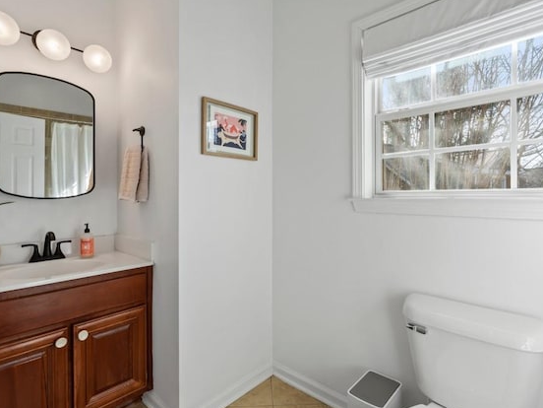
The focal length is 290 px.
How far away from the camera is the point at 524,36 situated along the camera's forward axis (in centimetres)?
112

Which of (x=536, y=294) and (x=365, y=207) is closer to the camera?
(x=536, y=294)

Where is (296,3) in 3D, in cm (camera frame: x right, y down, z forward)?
(16, -126, 184)

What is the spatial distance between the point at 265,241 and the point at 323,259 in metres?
0.43

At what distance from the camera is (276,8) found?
1.96 metres

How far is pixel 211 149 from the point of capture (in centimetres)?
163

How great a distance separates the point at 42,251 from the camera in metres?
1.71

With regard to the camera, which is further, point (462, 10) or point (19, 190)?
point (19, 190)

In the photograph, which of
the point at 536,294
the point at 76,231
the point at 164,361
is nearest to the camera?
the point at 536,294

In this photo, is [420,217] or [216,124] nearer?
[420,217]

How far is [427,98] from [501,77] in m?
0.29

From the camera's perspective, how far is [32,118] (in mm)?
1665

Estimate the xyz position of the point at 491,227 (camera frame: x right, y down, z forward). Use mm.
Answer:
(913, 96, 1205)

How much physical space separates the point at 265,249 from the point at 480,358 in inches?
49.3

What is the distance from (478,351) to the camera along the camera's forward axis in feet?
3.51

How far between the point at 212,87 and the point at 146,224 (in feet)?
2.87

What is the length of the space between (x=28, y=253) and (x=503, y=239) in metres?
2.39

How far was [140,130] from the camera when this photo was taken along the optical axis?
5.60ft

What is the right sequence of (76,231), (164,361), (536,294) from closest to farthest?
1. (536,294)
2. (164,361)
3. (76,231)

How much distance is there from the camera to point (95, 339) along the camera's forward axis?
4.80 feet

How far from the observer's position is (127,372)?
1573 mm

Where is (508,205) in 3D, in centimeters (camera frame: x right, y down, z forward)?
(94, 1, 115)

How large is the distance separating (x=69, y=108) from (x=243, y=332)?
1741 millimetres
